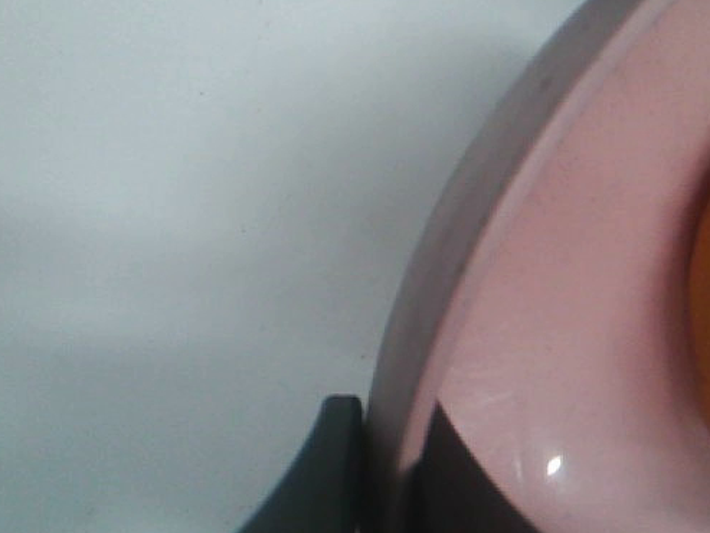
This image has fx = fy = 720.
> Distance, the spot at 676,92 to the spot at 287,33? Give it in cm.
Roughly 12.6 cm in a straight line.
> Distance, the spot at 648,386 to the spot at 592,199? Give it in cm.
Roughly 4.1 cm in a straight line.
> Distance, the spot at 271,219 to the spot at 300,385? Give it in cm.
Roughly 6.2 cm in a straight line.
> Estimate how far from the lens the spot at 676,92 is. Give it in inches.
4.4 in or so.
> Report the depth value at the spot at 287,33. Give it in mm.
208 mm, roughly.
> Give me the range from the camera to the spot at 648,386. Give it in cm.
Looks like 13.2 cm.
